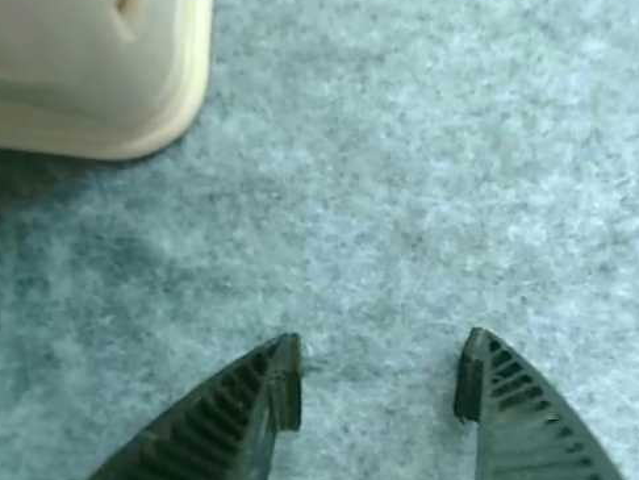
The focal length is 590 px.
Where along the depth axis is point (334, 121), counting from the camera, in centimetres?
14
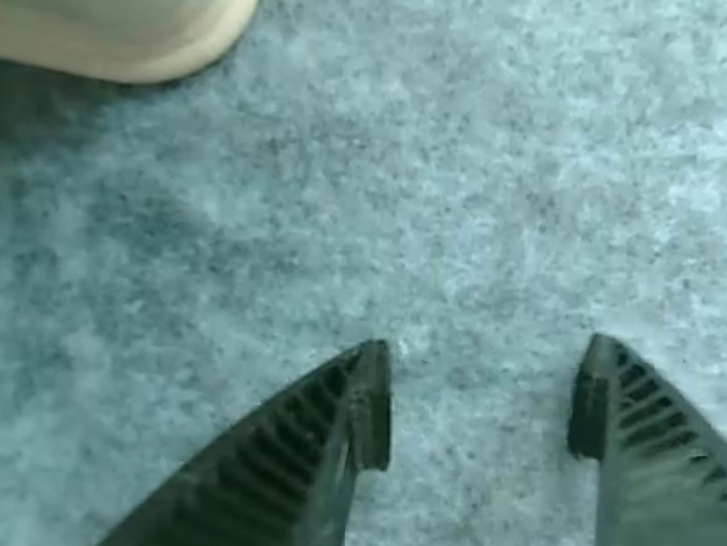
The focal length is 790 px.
Where along the depth axis is point (419, 370), counting from the camera, in centimetres?
14
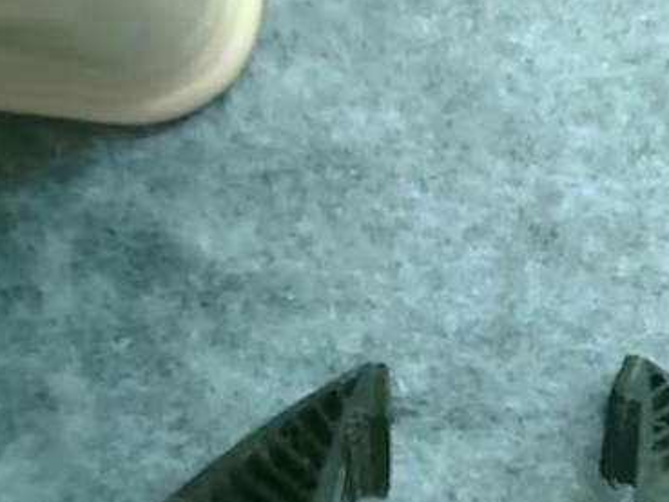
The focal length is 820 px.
Where along the depth axis is point (544, 455), counting from the camera, in centimetres?
14
